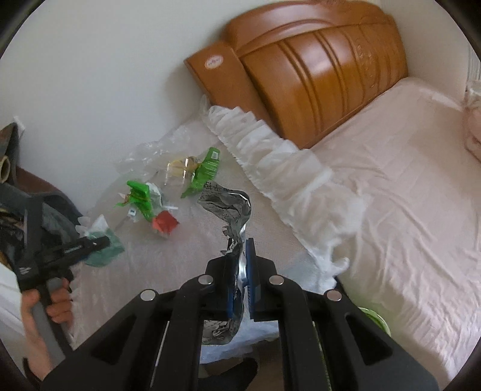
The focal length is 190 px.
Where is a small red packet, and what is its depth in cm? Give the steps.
Location: (164, 224)
Edge pixels: (156, 215), (172, 231)
Span in pixels = sqrt((172 - 156)**2 + (231 - 215)**2) = 23 px
Actual span ~ 3.9 cm
Depth = focal length * actual span / span in pixels = 190 * 3.9 / 23 = 32.2 cm
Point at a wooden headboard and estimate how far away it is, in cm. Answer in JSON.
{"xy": [316, 75], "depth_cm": 51.9}
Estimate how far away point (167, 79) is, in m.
0.490
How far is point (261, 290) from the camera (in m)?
0.070
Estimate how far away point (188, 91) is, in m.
0.546
